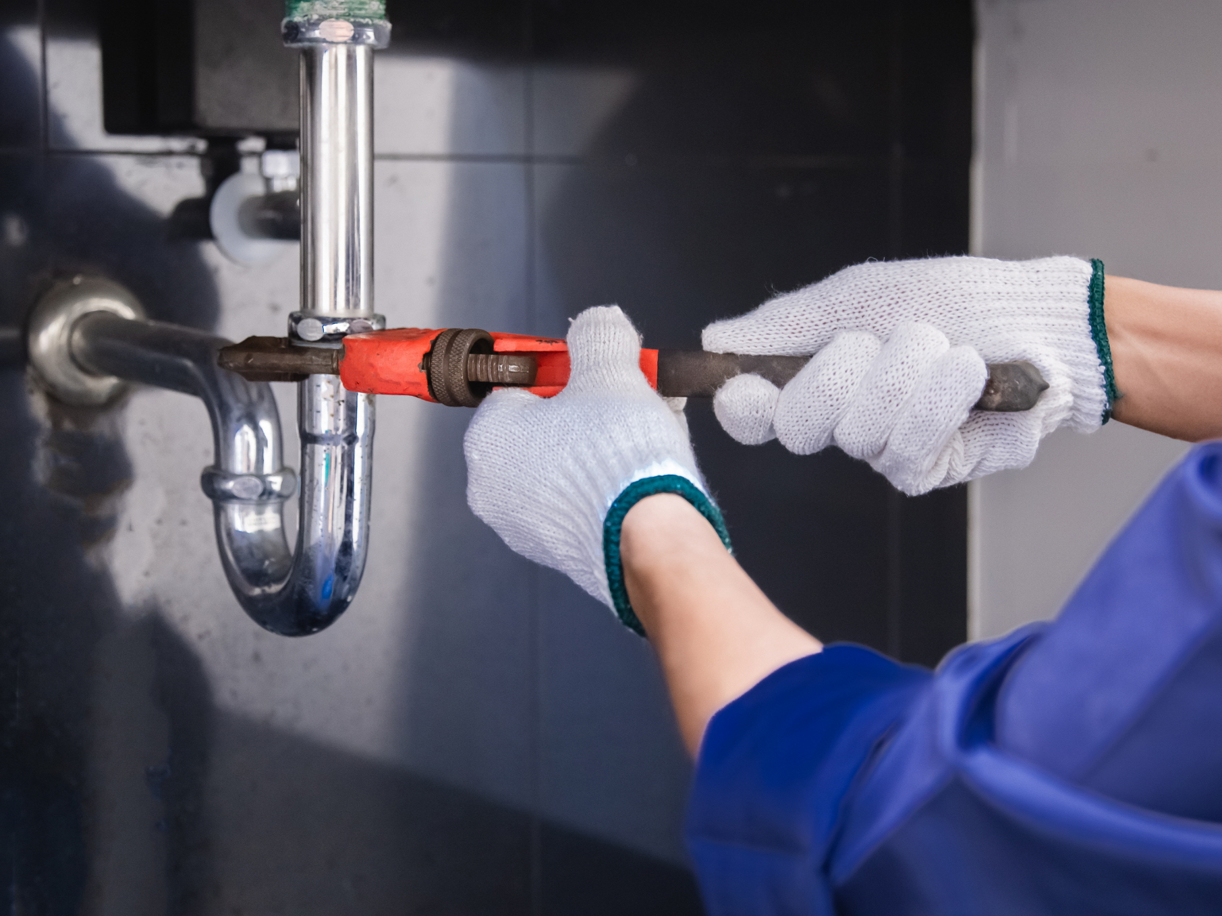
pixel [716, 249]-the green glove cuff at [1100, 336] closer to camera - The green glove cuff at [1100, 336].
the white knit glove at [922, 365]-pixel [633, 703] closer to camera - The white knit glove at [922, 365].
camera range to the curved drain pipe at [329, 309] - 94.8 centimetres.
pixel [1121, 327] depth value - 93.8 centimetres.
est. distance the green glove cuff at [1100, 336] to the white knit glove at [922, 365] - 11.9 centimetres.
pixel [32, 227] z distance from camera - 107.4 centimetres.
